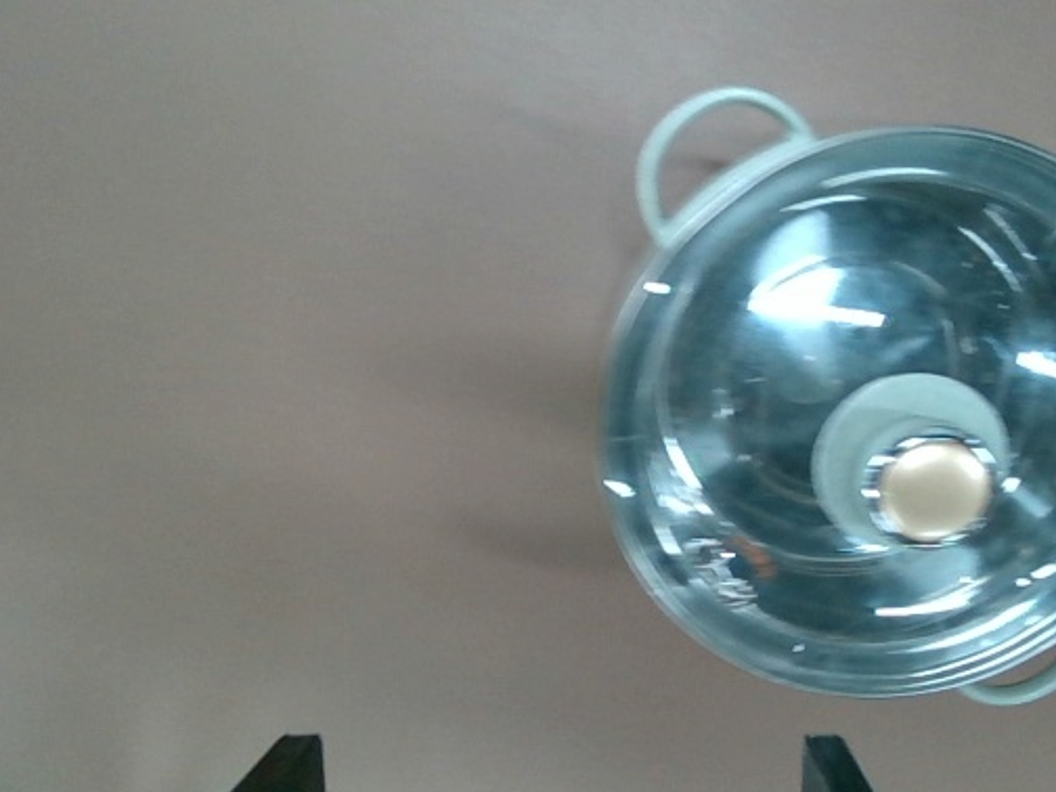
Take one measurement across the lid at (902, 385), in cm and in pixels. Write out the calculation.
Real span ~ 23.8 cm
Edge pixels: (902, 130), (902, 692)
Span in pixels = 692 - 130 = 562 px
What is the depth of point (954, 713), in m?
0.518
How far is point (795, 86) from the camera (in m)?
0.416
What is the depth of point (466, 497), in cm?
48.8
